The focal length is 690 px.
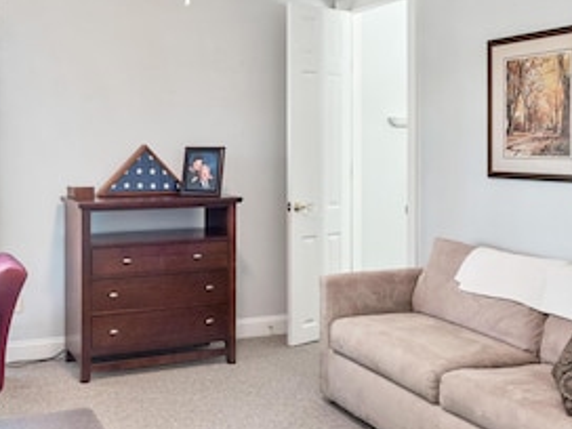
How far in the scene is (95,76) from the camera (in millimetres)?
4171

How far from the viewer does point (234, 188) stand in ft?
15.7

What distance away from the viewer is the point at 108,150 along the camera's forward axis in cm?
427

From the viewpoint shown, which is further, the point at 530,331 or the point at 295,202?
the point at 295,202

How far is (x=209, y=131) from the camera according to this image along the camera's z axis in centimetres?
462

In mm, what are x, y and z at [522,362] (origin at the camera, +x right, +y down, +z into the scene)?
(970, 614, 3230)

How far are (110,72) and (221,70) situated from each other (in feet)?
2.61

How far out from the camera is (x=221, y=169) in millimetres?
4392

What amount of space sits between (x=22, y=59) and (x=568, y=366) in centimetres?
319

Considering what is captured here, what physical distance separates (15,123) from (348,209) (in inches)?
93.8

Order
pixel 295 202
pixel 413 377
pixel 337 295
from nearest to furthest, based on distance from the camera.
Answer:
pixel 413 377, pixel 337 295, pixel 295 202

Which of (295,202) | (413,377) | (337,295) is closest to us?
(413,377)

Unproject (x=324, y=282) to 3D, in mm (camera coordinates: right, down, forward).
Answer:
(180, 347, 3742)

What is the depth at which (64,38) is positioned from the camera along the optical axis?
159 inches

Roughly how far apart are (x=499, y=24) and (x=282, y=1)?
1.58m

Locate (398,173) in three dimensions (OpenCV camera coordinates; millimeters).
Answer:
(841, -336, 5619)

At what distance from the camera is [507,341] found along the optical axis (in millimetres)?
3388

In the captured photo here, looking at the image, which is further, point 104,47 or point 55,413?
point 104,47

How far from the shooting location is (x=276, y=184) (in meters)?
4.94

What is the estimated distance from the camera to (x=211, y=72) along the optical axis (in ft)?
15.1

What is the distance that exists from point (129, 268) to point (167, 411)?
0.85 m

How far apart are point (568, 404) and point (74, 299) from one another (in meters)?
2.59
